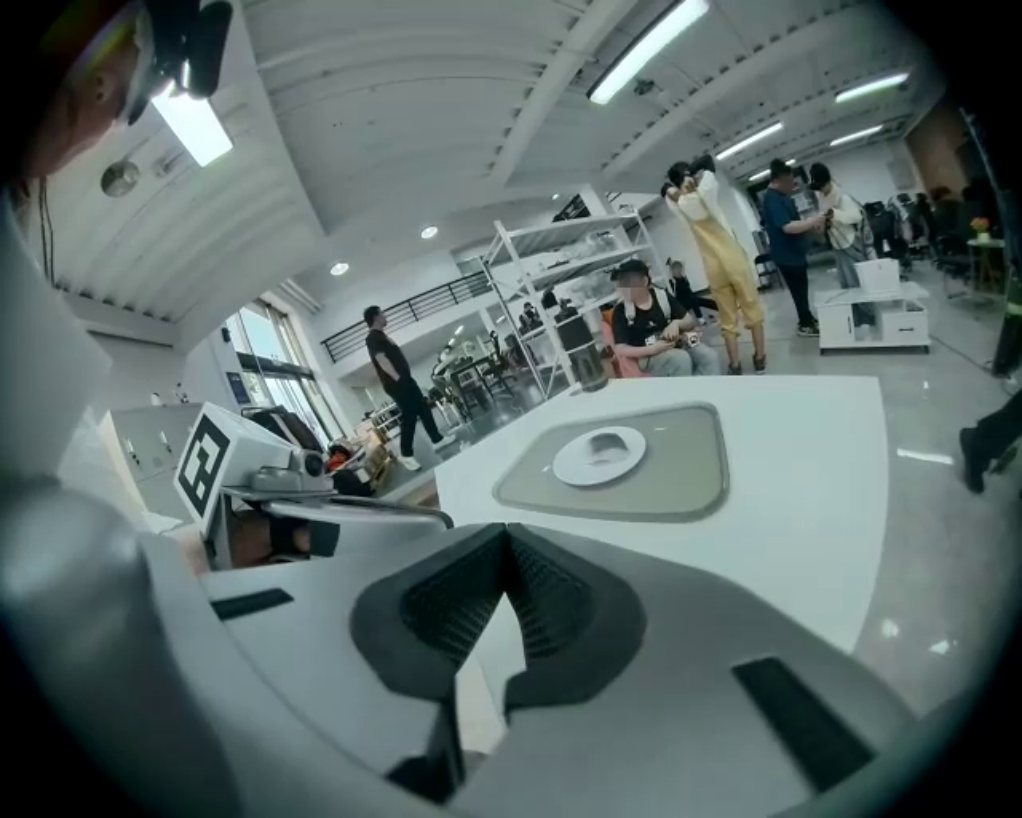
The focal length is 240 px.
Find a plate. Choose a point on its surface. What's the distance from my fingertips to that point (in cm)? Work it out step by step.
Where the fingertips would meet: at (494, 517), depth ≈ 10.7 cm
Plate: at (578, 464), depth ≈ 38.5 cm
Ahead = object depth - fingertip depth = 38.5 - 10.7 = 27.8 cm
Right of the fingertips ≈ 12.1 cm
Down from the fingertips ≈ 4.6 cm
Distance = √(ahead² + right² + down²) = √(27.8² + 12.1² + 4.6²) = 30.7 cm
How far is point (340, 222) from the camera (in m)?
1.68
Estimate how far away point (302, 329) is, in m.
5.25
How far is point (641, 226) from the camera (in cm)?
237.0
